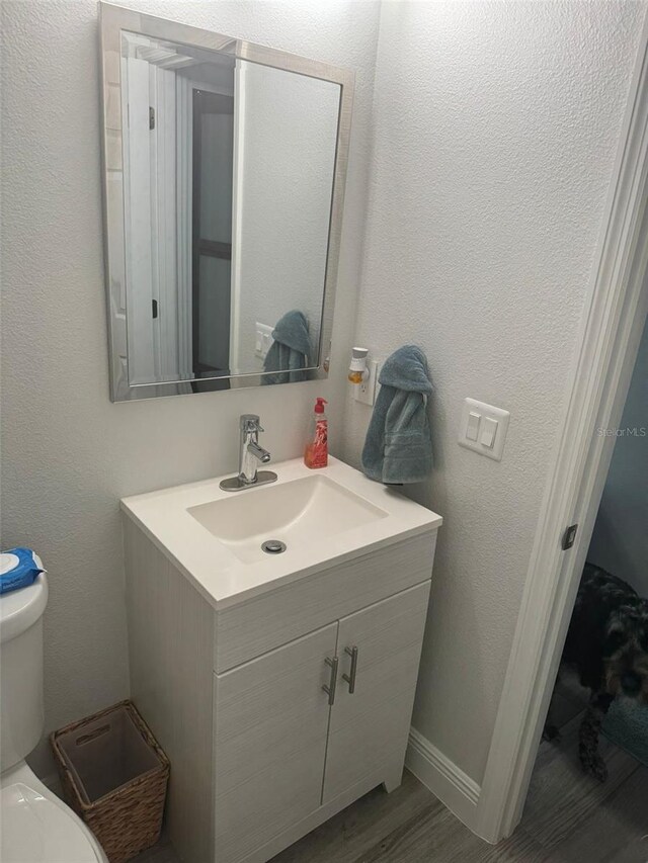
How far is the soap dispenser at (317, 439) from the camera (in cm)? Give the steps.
Edge pixels: (317, 398), (316, 469)
Actual size ≈ 19.4 cm
Apparent size = √((317 - 316)² + (469 - 398)²) = 71 px
Focal length ≈ 620 px
Depth = focal length × actual size / apparent size = 620 × 19.4 / 71 = 169.4 cm
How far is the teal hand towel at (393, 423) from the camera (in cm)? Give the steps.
Edge pixels: (403, 345), (402, 485)
Actual size ≈ 34.1 cm
Apparent size = √((403 - 402)² + (485 - 345)²) = 140 px
Depth = focal length × actual size / apparent size = 620 × 34.1 / 140 = 151.0 cm
